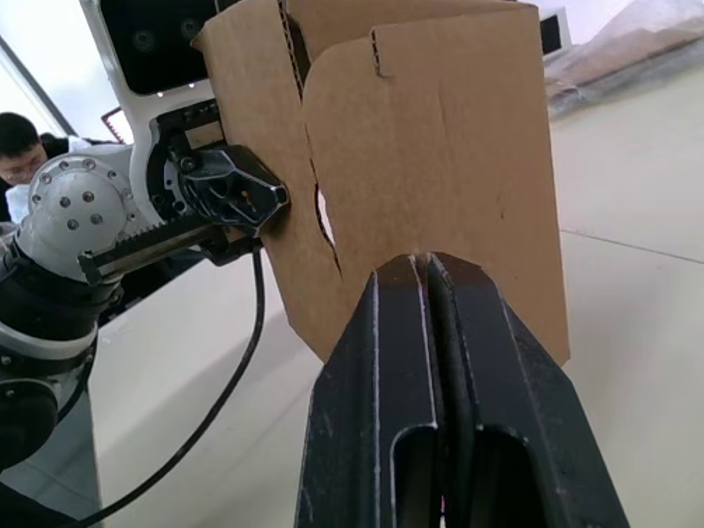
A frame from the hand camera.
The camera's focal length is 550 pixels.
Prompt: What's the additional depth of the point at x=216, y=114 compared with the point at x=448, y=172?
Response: Approx. 0.105m.

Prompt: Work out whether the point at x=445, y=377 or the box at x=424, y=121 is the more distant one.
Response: The box at x=424, y=121.

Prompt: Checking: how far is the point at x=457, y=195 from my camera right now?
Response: Approx. 0.123m.

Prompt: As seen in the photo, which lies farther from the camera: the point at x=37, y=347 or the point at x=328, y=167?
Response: The point at x=37, y=347.

